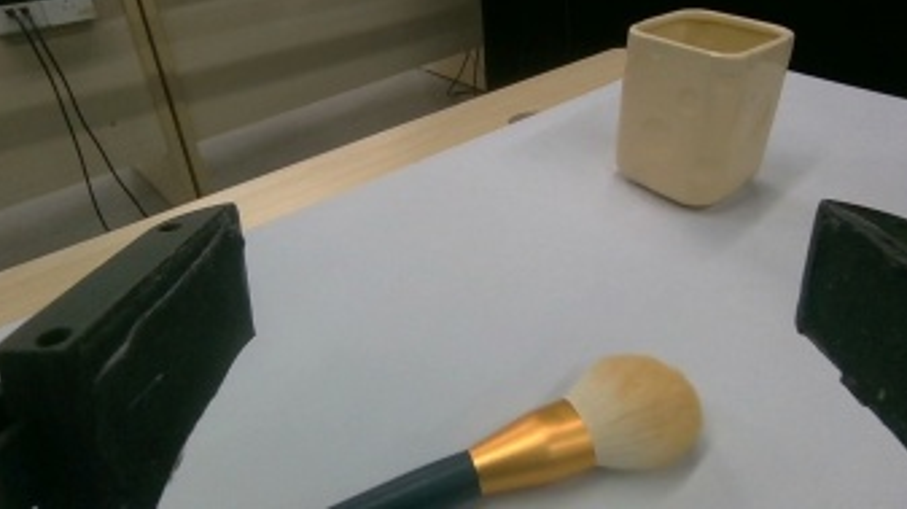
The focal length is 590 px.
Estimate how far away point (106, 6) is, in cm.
120.3
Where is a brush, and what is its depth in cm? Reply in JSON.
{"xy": [623, 421], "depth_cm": 22.3}
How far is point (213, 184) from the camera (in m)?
1.605
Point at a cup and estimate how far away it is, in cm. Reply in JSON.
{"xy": [706, 57], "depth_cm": 33.5}
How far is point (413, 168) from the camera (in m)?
0.449
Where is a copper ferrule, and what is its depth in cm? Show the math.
Pixel: (539, 451)
Edge pixels: (474, 468), (584, 431)
Apparent size = √((584 - 474)² + (468 - 431)²) = 116 px
True size ≈ 4.4 cm
Distance from the camera = focal length · true size / apparent size = 590 · 4.4 / 116 = 22.4 cm
